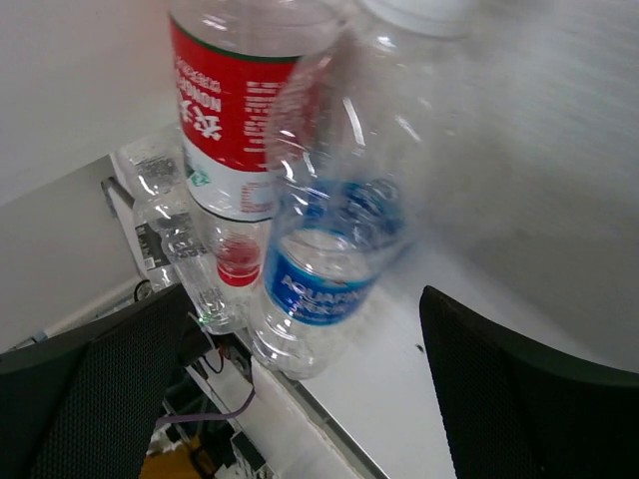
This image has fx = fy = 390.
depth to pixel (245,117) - 14.8 cm
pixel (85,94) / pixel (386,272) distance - 16.1 cm
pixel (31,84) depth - 13.8 cm
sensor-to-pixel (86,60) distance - 14.7 cm
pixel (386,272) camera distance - 21.3 cm
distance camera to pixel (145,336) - 11.2 cm
